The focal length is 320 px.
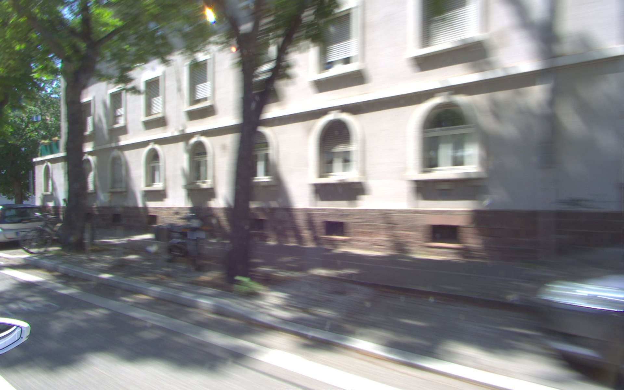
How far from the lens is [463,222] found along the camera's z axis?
7.43 meters

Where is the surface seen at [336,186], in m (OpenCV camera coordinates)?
(0.69, -0.41, 9.32)

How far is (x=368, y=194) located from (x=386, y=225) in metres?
0.99

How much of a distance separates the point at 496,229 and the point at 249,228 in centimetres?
541

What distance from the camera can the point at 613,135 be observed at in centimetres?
612

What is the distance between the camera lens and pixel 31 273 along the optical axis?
22.3ft

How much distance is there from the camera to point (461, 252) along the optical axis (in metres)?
7.44

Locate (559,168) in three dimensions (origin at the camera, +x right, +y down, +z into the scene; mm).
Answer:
(5068, -636, 6549)

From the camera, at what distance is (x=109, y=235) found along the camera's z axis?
12.7 metres

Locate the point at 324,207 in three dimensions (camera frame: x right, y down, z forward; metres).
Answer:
(0.36, 0.18, 9.55)

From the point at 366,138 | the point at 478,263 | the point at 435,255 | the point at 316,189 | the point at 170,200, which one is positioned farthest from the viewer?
the point at 170,200

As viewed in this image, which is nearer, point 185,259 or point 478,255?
point 478,255

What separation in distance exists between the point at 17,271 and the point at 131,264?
2.38m

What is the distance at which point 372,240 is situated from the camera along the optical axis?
864cm

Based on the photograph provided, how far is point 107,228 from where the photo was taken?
618 inches

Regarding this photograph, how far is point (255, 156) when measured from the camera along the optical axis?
561cm

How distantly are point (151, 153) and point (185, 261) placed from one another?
8.83 m

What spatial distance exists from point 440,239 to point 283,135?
18.4 feet

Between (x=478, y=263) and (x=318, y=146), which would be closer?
(x=478, y=263)

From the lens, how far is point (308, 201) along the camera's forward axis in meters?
9.80

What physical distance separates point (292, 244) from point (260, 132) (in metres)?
4.78

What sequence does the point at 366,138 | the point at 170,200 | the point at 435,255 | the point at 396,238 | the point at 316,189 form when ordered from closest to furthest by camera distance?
the point at 435,255 < the point at 396,238 < the point at 366,138 < the point at 316,189 < the point at 170,200

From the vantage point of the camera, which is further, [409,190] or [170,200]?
[170,200]
